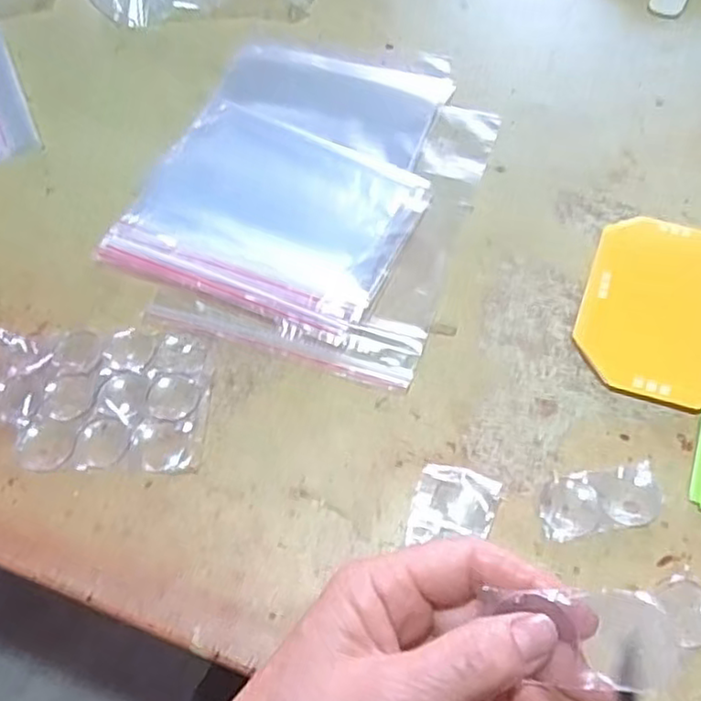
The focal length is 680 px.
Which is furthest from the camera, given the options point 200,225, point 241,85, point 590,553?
point 241,85

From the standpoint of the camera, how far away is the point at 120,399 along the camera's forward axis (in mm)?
381

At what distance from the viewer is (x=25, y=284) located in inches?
17.03

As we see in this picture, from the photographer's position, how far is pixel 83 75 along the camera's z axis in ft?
1.856

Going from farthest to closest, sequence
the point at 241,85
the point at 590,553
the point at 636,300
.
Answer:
the point at 241,85
the point at 636,300
the point at 590,553

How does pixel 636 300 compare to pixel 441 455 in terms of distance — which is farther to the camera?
pixel 636 300

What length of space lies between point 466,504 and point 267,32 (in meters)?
0.441

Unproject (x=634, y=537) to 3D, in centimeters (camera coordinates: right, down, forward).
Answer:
(13.7, 9.0, 32.7)

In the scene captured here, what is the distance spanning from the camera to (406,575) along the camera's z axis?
0.773ft

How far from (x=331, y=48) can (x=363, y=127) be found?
0.106m

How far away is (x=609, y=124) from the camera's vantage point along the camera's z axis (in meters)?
0.495

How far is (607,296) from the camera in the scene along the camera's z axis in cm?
39.8

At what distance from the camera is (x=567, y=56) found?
54.1cm

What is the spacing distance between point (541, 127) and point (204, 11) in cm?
32.0

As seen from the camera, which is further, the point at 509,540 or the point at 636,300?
the point at 636,300

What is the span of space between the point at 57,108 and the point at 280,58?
7.16 inches

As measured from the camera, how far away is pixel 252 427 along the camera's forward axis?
0.373m

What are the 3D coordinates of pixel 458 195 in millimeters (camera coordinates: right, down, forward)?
(72, -105, 458)

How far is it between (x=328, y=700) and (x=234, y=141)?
392 millimetres

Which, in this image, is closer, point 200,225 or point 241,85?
point 200,225

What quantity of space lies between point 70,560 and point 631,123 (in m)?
0.463

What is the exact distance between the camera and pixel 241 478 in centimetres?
35.6

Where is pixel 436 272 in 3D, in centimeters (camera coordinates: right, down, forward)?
(5.4, -4.9, 42.2)
